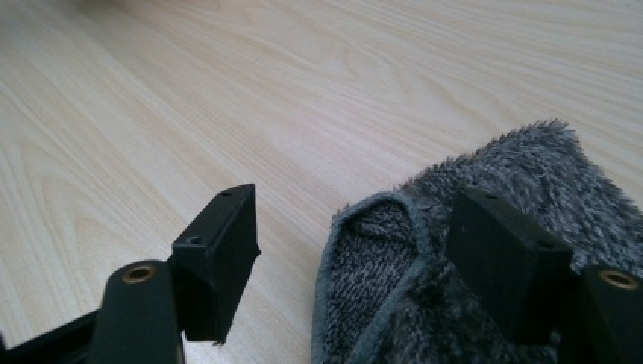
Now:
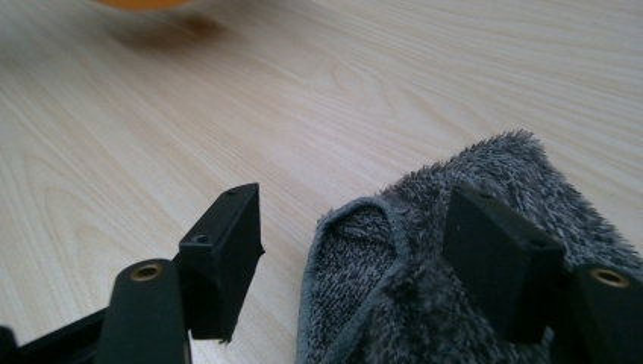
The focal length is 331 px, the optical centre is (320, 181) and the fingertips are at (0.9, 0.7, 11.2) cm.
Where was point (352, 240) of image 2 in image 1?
[369, 237]
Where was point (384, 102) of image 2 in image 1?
[400, 89]
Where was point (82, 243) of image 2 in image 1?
[82, 237]
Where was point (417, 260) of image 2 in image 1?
[441, 260]
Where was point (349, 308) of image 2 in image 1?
[367, 311]
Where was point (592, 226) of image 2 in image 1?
[634, 226]
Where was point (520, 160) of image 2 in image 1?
[555, 152]
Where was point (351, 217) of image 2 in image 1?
[369, 213]
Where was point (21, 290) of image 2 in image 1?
[19, 286]
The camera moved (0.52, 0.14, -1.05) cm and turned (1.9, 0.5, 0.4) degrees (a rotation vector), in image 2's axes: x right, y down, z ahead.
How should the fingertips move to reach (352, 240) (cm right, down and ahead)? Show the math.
Match in image 1: (369, 237)
Lens distortion: small
Corrected for the turn = (369, 237) rotated by (-1.9, -0.5, -0.4) degrees = (367, 248)
Shift in x = 367 - 352 = 15 px
Pixels from centre = 367 - 320 = 47 px
Depth = (focal length * move right - pixels from centre * move ahead) / shift = (331 * 0.52 - 47 * (-1.05)) / 15 = (172.12 - (-49.35)) / 15 = 221.47 / 15 = 14.8 cm
Right of the camera = (x - centre x) * depth / focal length = (352 - 320) * 14.8 / 331 = 1.4 cm
Down from the camera = (y - centre y) * depth / focal length = (240 - 181) * 14.8 / 331 = 2.6 cm
From the fingertips = (right, down, depth) - fingertips = (1.4, 2.6, 14.8) - (0.9, 0.7, 11.2) = (0.5, 1.9, 3.6) cm
Between the fingers? no
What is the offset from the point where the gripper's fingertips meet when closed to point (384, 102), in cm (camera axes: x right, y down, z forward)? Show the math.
Match in image 1: (400, 89)
Lens distortion: small
Corrected for the turn = (400, 89) rotated by (-1.9, -0.5, -0.4) degrees = (396, 100)
Shift in x = 396 - 384 = 12 px
Pixels from centre = 396 - 320 = 76 px
Depth = (focal length * move right - pixels from centre * move ahead) / shift = (331 * 0.52 - 76 * (-1.05)) / 12 = (172.12 - (-79.8)) / 12 = 251.92 / 12 = 21.0 cm
Right of the camera = (x - centre x) * depth / focal length = (384 - 320) * 21.0 / 331 = 4.1 cm
Down from the camera = (y - centre y) * depth / focal length = (102 - 181) * 21.0 / 331 = -5.0 cm
From the fingertips = (right, down, depth) - fingertips = (4.1, -5.0, 21.0) - (0.9, 0.7, 11.2) = (3.2, -5.7, 9.8) cm
Between the fingers? no
